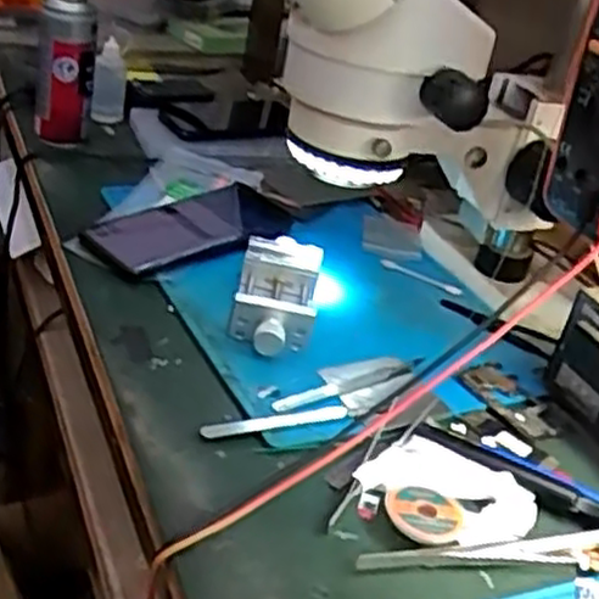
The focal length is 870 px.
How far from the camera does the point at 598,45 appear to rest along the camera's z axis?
1.604 ft

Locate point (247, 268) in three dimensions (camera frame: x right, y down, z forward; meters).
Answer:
(-0.038, -0.023, 0.641)

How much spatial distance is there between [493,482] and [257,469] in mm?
137

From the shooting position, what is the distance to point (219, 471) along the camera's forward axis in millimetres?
491

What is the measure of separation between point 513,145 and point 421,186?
0.280m

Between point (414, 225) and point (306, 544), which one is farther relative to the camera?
point (414, 225)

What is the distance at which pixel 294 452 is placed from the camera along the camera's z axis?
0.509 meters

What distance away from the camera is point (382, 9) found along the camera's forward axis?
0.510 metres

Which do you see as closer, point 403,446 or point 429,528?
point 429,528

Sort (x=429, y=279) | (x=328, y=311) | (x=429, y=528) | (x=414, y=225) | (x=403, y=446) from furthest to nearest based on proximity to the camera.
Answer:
1. (x=414, y=225)
2. (x=429, y=279)
3. (x=328, y=311)
4. (x=403, y=446)
5. (x=429, y=528)

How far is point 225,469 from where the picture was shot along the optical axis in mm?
493

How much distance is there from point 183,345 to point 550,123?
0.307m

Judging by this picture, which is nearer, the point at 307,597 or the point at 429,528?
the point at 307,597

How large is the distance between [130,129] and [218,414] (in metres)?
0.444

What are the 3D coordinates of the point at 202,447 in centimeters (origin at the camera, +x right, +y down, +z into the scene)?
(-5.6, 8.6, 50.4)

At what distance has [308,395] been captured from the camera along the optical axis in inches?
21.92

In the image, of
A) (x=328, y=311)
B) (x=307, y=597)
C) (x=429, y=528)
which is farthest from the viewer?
(x=328, y=311)

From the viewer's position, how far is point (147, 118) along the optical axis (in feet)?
2.882

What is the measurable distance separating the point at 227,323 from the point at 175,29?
1.945 ft

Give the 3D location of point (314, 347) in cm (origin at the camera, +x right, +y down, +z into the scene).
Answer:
(1.1, 3.4, 61.0)

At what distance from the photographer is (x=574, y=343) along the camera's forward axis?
57.7 cm

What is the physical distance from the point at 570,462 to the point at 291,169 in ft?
1.284

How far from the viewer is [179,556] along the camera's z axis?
43.3cm
